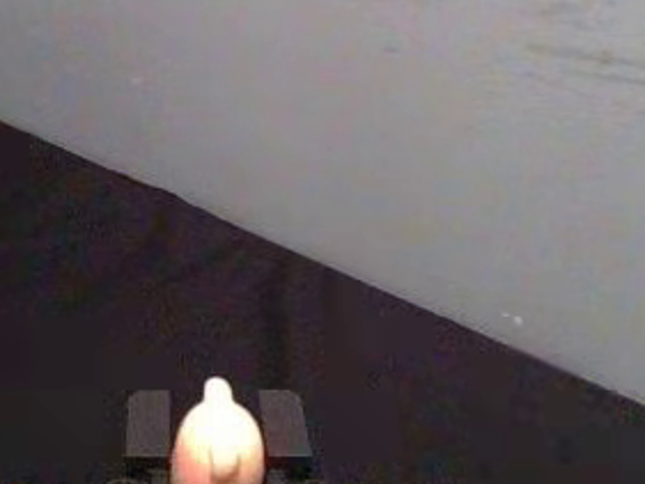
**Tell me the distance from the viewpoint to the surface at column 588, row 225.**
0.446m from the camera.

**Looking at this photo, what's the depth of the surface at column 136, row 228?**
Close to 0.578m.

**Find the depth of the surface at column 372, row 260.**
That's 0.539m.

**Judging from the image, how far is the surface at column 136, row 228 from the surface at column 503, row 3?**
That's roughly 0.275m.

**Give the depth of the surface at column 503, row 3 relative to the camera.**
Approximately 0.423m.

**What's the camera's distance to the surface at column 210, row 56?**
Close to 0.551m.

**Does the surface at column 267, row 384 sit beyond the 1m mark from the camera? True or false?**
False.

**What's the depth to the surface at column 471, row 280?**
Estimated at 0.502m.

